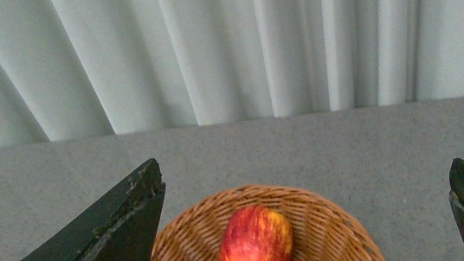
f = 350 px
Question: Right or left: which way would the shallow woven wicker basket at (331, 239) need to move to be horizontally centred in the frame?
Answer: left

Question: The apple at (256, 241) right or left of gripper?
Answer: left

